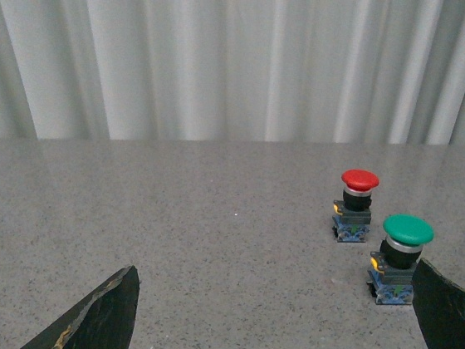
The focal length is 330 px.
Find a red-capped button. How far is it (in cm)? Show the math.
Position in the image: (359, 180)
Endpoints: (343, 180), (379, 180)
Size in pixels = 379 - 343 = 36 px
Real size ~ 3.6 cm
Distance = focal length * real size / size in pixels = 330 * 3.6 / 36 = 33.0 cm
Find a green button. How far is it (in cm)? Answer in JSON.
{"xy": [407, 228], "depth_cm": 26.6}
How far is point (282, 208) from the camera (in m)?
0.439
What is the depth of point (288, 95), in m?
0.634
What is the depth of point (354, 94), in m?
0.625
